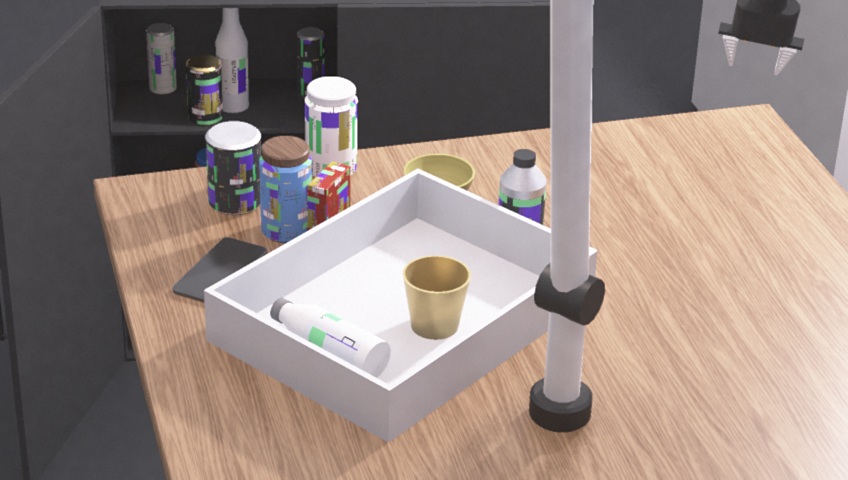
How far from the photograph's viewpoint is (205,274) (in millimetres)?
2496

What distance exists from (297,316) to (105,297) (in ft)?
4.868

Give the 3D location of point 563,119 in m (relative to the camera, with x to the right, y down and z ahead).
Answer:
(0.146, -0.126, 2.016)

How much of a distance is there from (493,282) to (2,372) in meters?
1.676

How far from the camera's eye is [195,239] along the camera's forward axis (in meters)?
2.582

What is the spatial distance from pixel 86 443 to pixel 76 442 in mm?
20

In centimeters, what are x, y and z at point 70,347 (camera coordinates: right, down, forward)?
(-66.6, 20.3, 363.7)

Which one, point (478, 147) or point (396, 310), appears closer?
point (396, 310)

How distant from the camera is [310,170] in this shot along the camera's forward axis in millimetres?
2542

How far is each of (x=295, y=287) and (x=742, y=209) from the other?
65.1 cm

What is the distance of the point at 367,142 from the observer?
3.678 metres

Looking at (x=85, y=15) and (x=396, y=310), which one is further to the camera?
(x=85, y=15)

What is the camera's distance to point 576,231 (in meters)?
2.104

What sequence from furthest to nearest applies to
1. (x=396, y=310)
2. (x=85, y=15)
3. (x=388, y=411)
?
(x=85, y=15) → (x=396, y=310) → (x=388, y=411)

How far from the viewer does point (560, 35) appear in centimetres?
195.5

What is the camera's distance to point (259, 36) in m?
3.787

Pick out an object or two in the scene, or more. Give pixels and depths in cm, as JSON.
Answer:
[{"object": "box", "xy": [328, 194], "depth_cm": 254.3}, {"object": "can", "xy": [233, 167], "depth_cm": 259.1}]

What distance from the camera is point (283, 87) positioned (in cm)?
381.0
